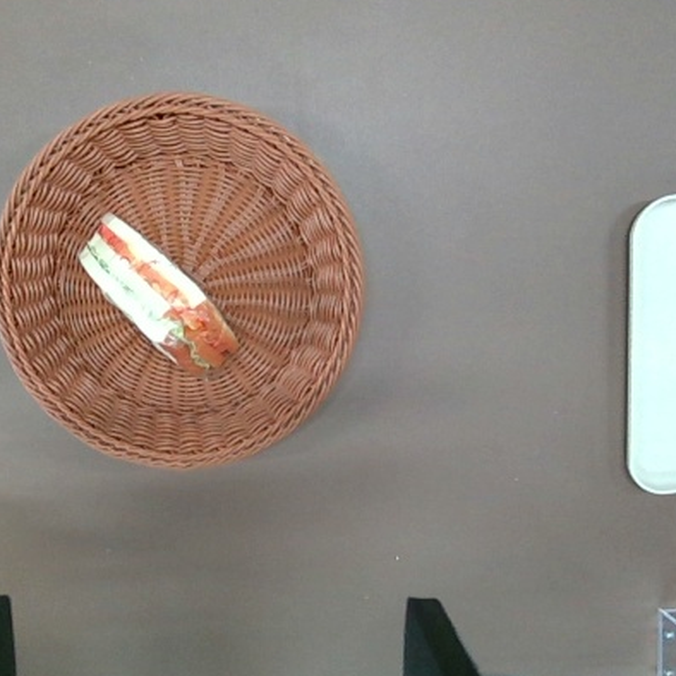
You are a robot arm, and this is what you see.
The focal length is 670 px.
<question>If the image were rotated a full 360 degrees, which side would the sandwich be on, right or left?</question>
<answer>Left.</answer>
<question>Sorting detections by x descending, would the sandwich come after or before an object sitting exactly at the image centre?</question>
<answer>After.</answer>
<question>Suppose a robot drags the shallow reddish-brown basket @ column 52, row 388 a little to the left. Relative to the image, is that away from the centre or toward the centre?</question>
<answer>Away from the centre.</answer>
<question>Which way should the camera turn, right or left, for the shallow reddish-brown basket @ column 52, row 388 to leave the frame before whatever is at the centre of the current view does?</question>
<answer>Right.</answer>
